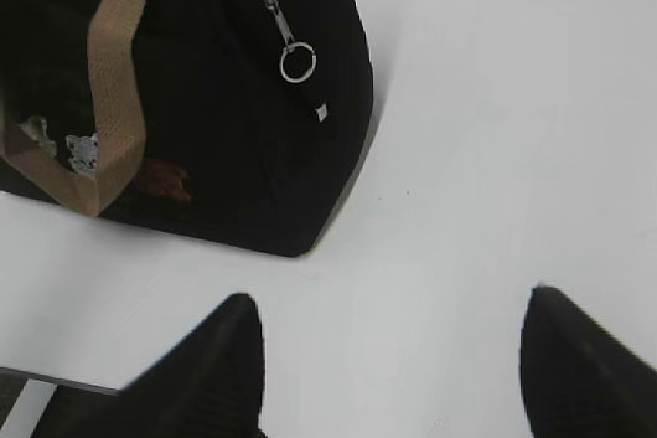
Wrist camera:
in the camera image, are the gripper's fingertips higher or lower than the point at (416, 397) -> Higher.
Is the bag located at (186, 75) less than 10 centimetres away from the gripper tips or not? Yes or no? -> No.
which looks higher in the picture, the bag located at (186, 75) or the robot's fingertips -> The bag located at (186, 75).
